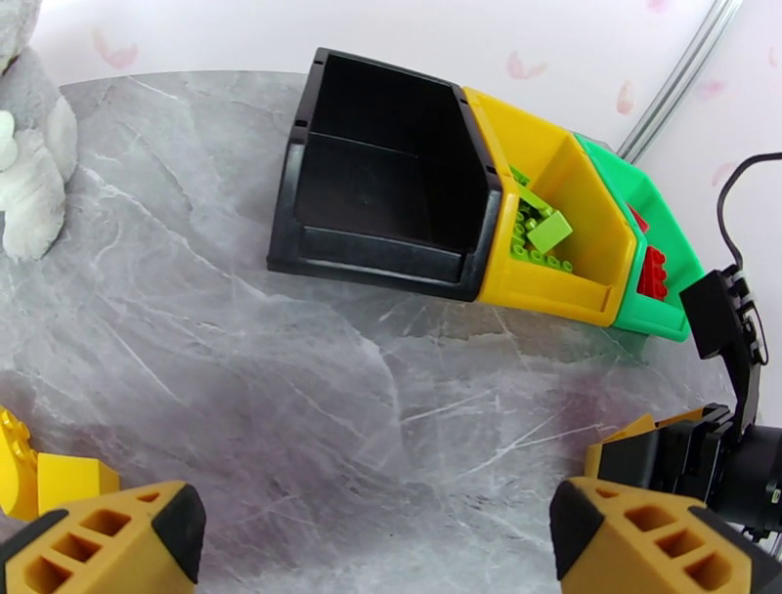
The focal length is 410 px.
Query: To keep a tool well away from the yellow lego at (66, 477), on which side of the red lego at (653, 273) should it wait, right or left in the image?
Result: right
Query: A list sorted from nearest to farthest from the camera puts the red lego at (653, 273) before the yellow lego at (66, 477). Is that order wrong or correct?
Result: wrong
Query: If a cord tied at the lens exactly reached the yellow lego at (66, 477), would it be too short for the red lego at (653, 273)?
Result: yes
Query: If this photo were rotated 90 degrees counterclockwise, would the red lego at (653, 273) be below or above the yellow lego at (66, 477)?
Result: above
